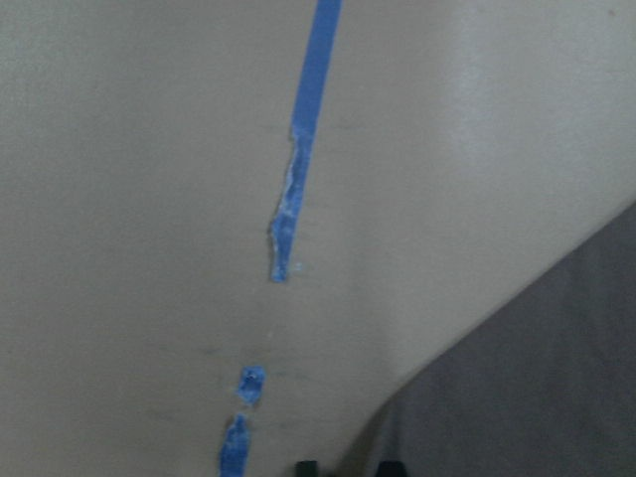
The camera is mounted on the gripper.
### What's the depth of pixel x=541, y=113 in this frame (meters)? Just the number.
0.189

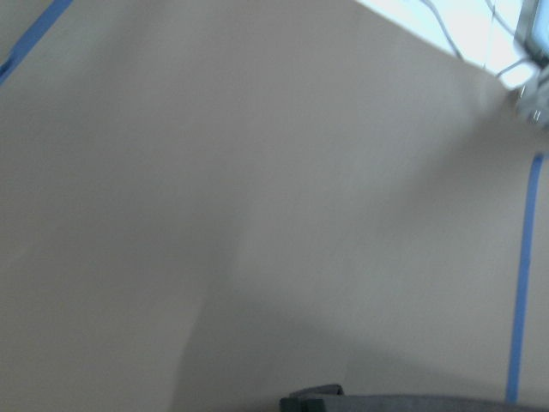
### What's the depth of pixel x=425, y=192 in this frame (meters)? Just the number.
0.309

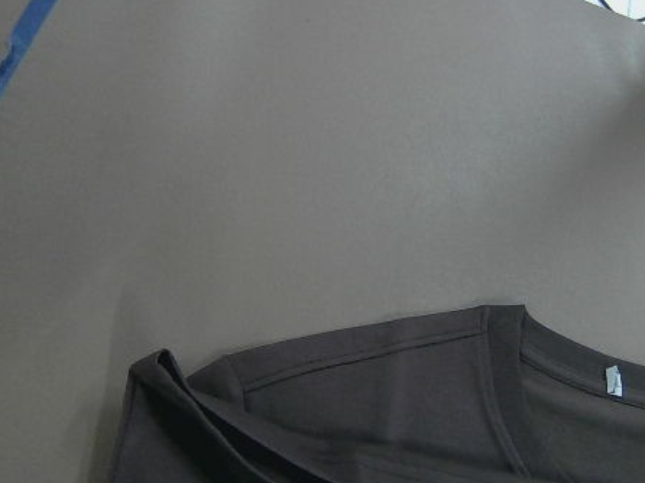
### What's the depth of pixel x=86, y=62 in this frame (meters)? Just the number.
0.323

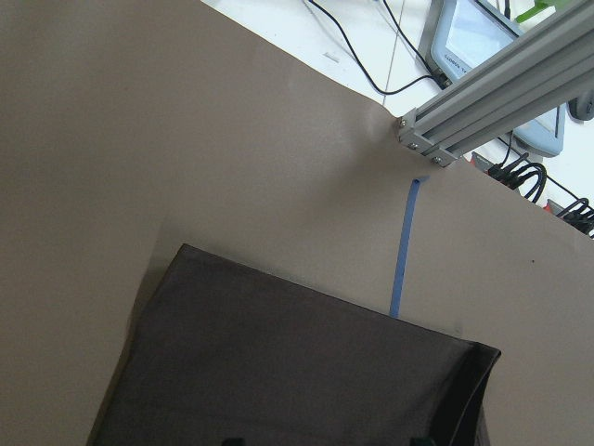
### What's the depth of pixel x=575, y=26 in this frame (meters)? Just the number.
0.296

